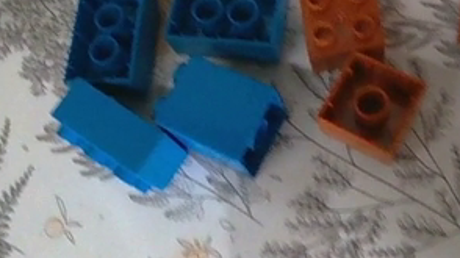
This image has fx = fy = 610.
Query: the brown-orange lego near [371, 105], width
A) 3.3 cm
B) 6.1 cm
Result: A)
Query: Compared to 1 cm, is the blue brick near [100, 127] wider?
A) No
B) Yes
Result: B)
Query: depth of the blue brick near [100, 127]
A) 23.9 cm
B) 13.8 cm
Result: A)
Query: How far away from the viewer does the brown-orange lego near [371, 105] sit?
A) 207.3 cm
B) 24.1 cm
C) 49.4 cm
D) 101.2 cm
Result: B)
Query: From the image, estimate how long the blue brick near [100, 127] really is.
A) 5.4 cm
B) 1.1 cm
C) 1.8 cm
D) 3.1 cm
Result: A)
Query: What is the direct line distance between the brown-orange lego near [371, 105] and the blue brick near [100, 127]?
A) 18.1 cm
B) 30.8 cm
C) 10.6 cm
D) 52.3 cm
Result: C)
